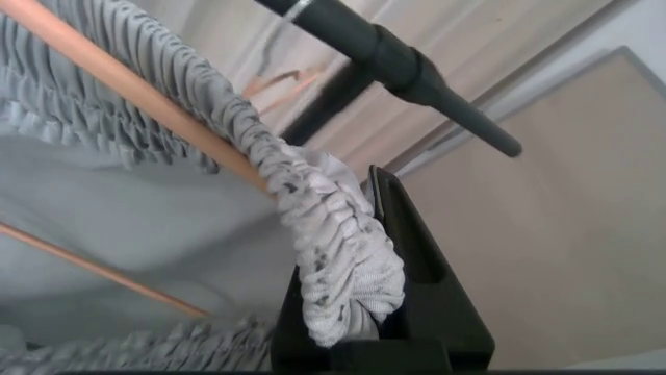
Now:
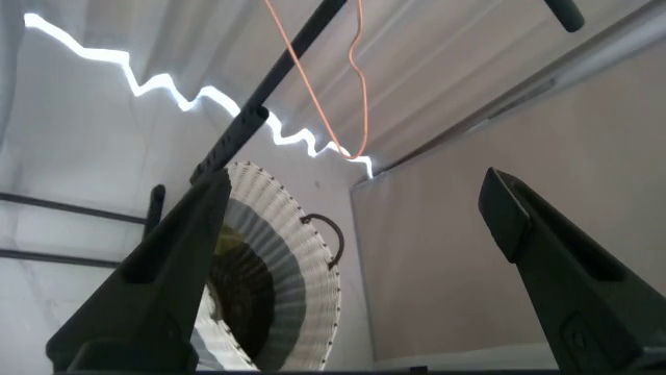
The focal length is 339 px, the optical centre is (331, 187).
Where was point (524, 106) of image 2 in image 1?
[462, 143]
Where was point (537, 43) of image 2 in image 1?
[465, 80]
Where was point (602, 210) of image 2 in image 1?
[547, 247]
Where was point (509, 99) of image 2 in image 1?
[446, 131]
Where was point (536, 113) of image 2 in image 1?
[473, 149]
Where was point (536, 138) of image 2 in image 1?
[477, 175]
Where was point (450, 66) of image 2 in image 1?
[385, 108]
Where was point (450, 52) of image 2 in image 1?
[383, 97]
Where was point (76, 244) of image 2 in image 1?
out of view
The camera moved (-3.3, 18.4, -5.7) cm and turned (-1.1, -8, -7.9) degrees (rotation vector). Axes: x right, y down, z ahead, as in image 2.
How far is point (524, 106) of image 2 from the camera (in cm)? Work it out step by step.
In image 1: (462, 143)
Lens distortion: small
Corrected for the turn = (462, 143) rotated by (1.1, 8, 7.9) degrees = (526, 156)
Disparity in y = 156 - 106 = 50 px
Pixels from centre = 156 - 187 = -31 px
Depth = (focal length * move down - pixels from centre * move ahead) / disparity = (339 * 18.4 - (-31) * (-5.7)) / 50 = (6237.6 - 176.7) / 50 = 6060.9 / 50 = 121.2 cm
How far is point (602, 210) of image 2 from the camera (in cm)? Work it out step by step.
In image 1: (547, 247)
Lens distortion: small
Corrected for the turn = (547, 247) rotated by (1.1, 8, 7.9) degrees = (608, 282)
Disparity in y = 282 - 210 = 72 px
Pixels from centre = 282 - 187 = 95 px
Depth = (focal length * move down - pixels from centre * move ahead) / disparity = (339 * 18.4 - 95 * (-5.7)) / 72 = (6237.6 - (-541.5)) / 72 = 6779.1 / 72 = 94.2 cm
